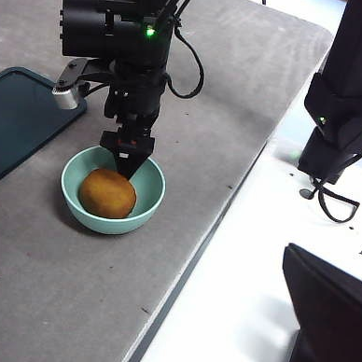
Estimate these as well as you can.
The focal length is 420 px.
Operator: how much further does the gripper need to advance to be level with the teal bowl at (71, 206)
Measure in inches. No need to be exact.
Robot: 12 in
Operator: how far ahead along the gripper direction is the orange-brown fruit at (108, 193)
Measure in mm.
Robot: 335 mm
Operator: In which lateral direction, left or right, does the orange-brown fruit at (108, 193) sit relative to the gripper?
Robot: left
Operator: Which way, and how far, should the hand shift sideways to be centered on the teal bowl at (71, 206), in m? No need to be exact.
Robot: left by 0.06 m
